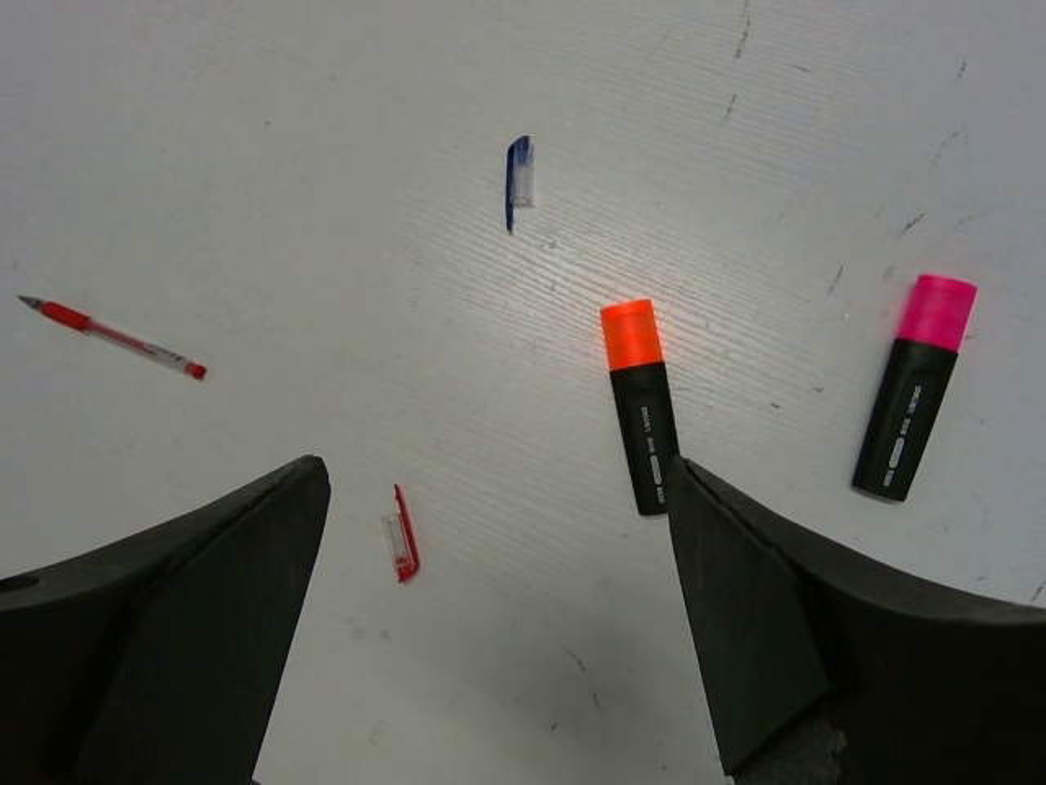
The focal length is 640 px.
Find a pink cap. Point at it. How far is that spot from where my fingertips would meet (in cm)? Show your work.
Where the fingertips would meet: at (496, 473), depth ≈ 14.9 cm
Pink cap: at (938, 309), depth ≈ 29.2 cm
Ahead = object depth - fingertip depth = 29.2 - 14.9 = 14.3 cm
Right of the fingertips ≈ 19.8 cm
Down from the fingertips ≈ -5.9 cm
Distance = √(ahead² + right² + down²) = √(14.3² + 19.8² + (-5.9)²) = 25.1 cm
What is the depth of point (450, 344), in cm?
34.7
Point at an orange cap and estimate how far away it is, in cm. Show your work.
Position in the image: (630, 327)
Edges: (625, 302), (636, 365)
Size in pixels = √((636 - 625)² + (365 - 302)²) = 64 px
True size ≈ 3.2 cm
Depth = focal length × true size / size in pixels = 640 × 3.2 / 64 = 32.0 cm
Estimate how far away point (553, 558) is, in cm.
33.0
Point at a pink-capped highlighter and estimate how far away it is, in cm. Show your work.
Position in the image: (924, 352)
Edges: (877, 495), (949, 278)
Size in pixels = √((949 - 877)² + (495 - 278)²) = 229 px
True size ≈ 10.5 cm
Depth = focal length × true size / size in pixels = 640 × 10.5 / 229 = 29.3 cm
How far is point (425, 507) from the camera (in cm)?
34.4
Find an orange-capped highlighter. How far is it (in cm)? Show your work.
Position in the image: (644, 416)
Edges: (626, 302), (661, 512)
Size in pixels = √((661 - 626)² + (512 - 302)²) = 213 px
True size ≈ 10.4 cm
Depth = focal length × true size / size in pixels = 640 × 10.4 / 213 = 31.2 cm
